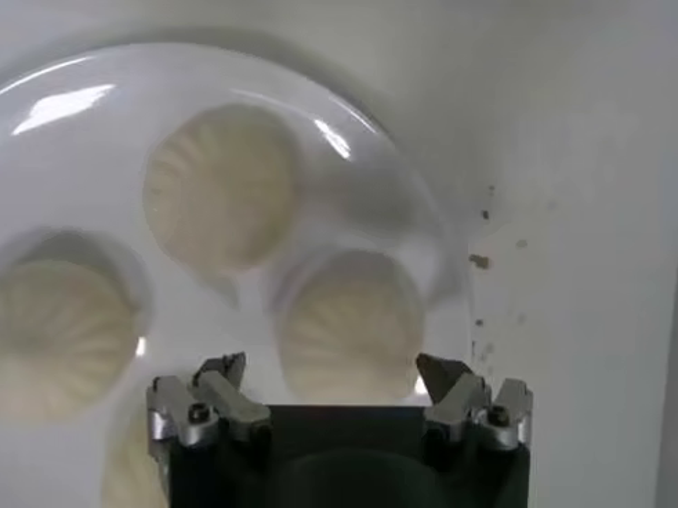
How far is the spot at [466, 406] located from the spot at [477, 82]?
a: 21 cm
b: 87 cm
c: 10 cm
d: 43 cm
Answer: a
What's the distance to the spot at [36, 325] from the camera position?
a: 23 cm
b: 33 cm
Answer: a
I'd like the distance from the camera to the spot at [477, 82].
a: 81 cm
b: 48 cm
c: 17 cm
d: 29 cm
Answer: d
Distance of the spot at [576, 171] from the lens?
a: 15 cm
b: 128 cm
c: 63 cm
d: 31 cm
Answer: d
Could you tell me how far apart the spot at [316, 385] and the spot at [576, 171] really are?
a: 15 cm
b: 22 cm
Answer: b
I'd like the distance from the camera to the spot at [316, 385].
a: 54 cm
b: 27 cm
c: 7 cm
d: 13 cm
Answer: b
Let me know the depth of the spot at [466, 406].
a: 36 cm
b: 11 cm
c: 16 cm
d: 24 cm
Answer: c
Find the difference in distance from the camera, the spot at [344, 46] versus the spot at [156, 58].
a: 9 cm
b: 5 cm
Answer: b
